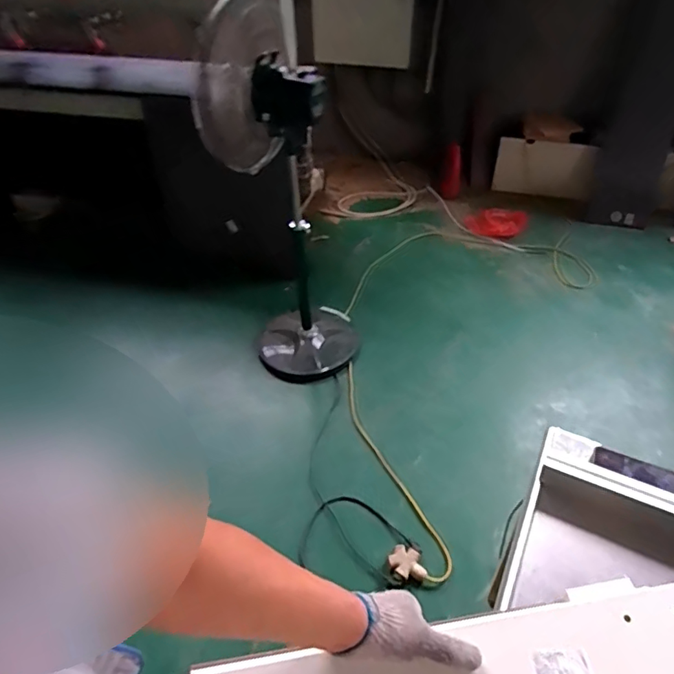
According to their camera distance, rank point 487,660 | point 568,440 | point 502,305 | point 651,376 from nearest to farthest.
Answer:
point 487,660 < point 568,440 < point 651,376 < point 502,305

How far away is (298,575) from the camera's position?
500 mm

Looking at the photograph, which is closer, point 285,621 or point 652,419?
point 285,621

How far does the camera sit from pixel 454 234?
2.823m

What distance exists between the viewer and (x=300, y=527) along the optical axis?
5.320 feet

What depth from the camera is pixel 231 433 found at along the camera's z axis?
1.946 meters

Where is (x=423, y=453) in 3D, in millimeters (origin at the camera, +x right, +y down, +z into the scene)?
(307, 410, 1772)

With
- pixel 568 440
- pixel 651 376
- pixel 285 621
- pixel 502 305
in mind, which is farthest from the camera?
pixel 502 305

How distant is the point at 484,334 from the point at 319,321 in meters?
0.733

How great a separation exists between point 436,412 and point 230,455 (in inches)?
31.00

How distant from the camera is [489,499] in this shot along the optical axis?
1593 mm

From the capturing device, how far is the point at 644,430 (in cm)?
176.3

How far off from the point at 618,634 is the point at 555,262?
2361mm

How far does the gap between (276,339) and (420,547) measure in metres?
1.090

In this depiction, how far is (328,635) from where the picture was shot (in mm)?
496

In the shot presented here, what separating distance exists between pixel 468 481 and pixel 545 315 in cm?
107.9

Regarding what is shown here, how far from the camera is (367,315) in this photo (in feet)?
7.396

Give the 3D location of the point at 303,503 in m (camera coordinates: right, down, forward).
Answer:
(-0.111, 0.550, 1.687)

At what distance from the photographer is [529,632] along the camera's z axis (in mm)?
555

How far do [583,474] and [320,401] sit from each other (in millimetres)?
1225

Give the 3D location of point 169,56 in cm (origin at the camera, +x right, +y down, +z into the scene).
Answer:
(-81.4, -136.8, 243.6)

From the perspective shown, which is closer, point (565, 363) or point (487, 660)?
point (487, 660)

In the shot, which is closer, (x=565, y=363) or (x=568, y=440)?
(x=568, y=440)
